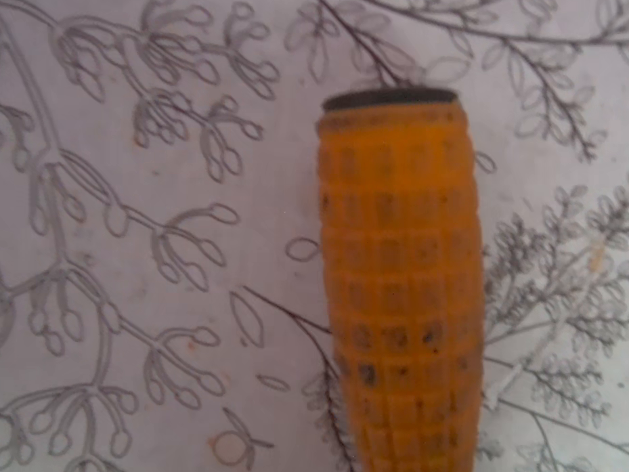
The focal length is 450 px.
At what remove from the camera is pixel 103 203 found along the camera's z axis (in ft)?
0.324

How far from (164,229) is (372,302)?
4.8 centimetres

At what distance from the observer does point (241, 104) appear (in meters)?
0.093

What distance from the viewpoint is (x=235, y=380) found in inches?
3.86

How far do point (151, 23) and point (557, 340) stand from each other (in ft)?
0.320

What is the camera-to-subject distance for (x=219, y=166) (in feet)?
0.311

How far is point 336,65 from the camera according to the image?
0.090m

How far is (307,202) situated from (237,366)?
0.112 feet

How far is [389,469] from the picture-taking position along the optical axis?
0.240 feet

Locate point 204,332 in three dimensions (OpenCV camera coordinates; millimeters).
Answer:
(-20, 18, 98)

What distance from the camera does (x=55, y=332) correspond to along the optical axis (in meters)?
0.102

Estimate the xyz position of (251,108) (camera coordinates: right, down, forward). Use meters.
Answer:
(-0.011, -0.022, 0.093)

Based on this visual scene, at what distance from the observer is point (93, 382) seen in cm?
10.2

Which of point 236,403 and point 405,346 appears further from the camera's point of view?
point 236,403

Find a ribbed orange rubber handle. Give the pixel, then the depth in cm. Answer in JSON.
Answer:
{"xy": [402, 296], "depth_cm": 6.6}

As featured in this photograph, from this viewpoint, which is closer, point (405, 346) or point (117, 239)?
point (405, 346)

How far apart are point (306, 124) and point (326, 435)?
0.194 ft
